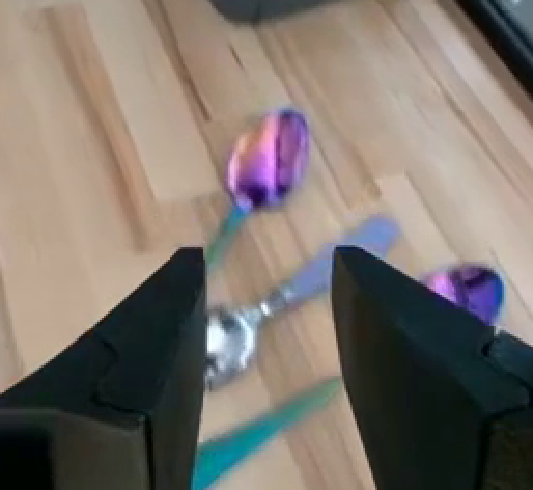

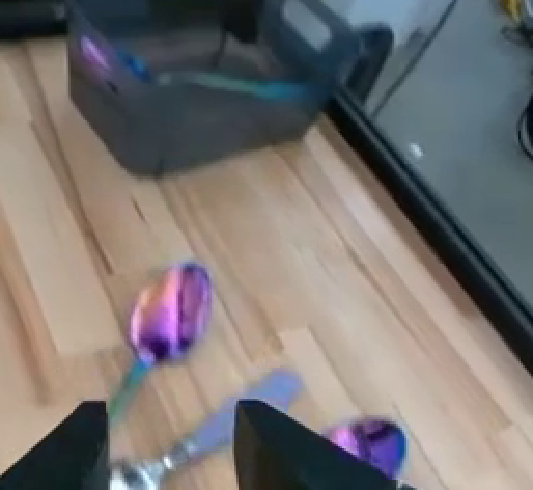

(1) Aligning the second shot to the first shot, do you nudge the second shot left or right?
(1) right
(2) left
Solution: 1
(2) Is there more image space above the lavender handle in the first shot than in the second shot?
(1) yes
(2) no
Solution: 2
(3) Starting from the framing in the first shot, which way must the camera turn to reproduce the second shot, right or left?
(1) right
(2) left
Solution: 1
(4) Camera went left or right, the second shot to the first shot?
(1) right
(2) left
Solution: 2
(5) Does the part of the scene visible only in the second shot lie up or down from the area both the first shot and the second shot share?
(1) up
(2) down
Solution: 1
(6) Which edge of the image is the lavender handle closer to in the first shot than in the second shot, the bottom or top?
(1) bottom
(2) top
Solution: 2
